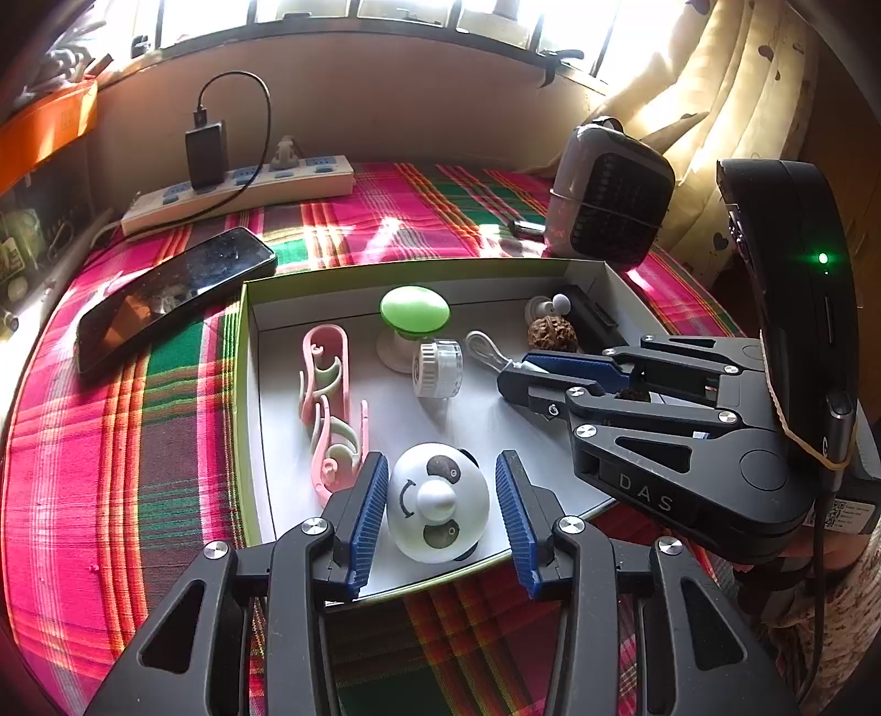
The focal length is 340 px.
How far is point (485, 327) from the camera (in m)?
0.20
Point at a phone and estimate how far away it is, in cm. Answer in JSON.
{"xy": [212, 269], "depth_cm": 18.4}
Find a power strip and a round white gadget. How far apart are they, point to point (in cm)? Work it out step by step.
Power strip: at (319, 177), depth ≈ 27.5 cm
Round white gadget: at (439, 493), depth ≈ 10.1 cm
Offset in the image plane ≈ 25.6 cm
Depth offset = 27.5 - 10.1 = 17.4 cm
Straight-line distance = sqrt(offset in the image plane^2 + depth offset^2) = sqrt(25.6^2 + 17.4^2) = 31.0 cm
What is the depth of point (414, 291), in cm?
16.5
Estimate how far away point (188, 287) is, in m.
0.17
